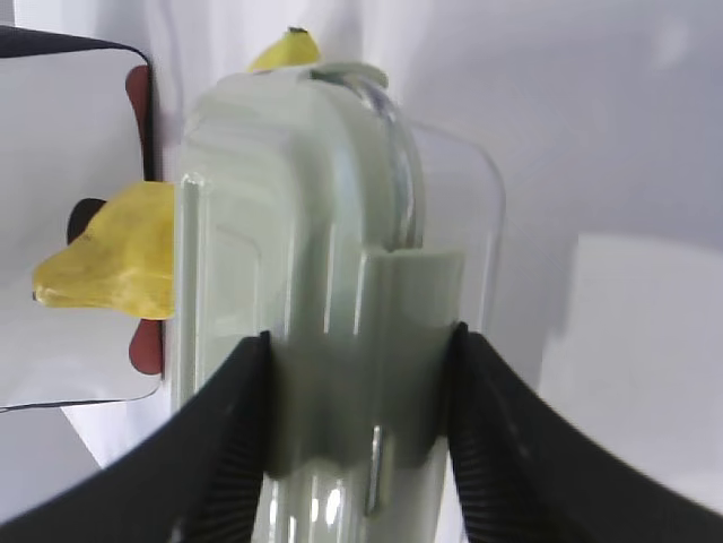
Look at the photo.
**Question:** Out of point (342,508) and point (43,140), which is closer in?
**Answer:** point (342,508)

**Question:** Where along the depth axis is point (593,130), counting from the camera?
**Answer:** The depth is 14.2 centimeters.

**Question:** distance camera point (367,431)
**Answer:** Looks like 9.8 centimeters.

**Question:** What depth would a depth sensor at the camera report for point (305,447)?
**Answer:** It's 10.5 centimeters away.

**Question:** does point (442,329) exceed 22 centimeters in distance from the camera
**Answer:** nope

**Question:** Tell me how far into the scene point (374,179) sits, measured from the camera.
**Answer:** Maybe 9.8 centimeters.

